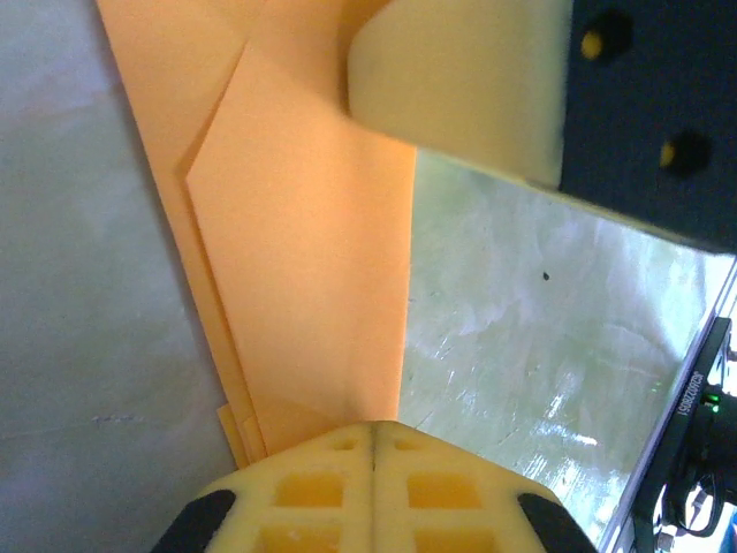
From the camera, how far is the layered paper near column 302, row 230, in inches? Its depth is about 3.0 inches.
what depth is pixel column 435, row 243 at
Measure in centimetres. Somewhere near 10.6 centimetres.
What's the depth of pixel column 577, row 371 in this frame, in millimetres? About 175 millimetres.
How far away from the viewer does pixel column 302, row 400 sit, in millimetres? I'd estimate 81 millimetres.
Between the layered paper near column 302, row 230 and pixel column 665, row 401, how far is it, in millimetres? roughly 295 millimetres
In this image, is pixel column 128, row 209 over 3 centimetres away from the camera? Yep
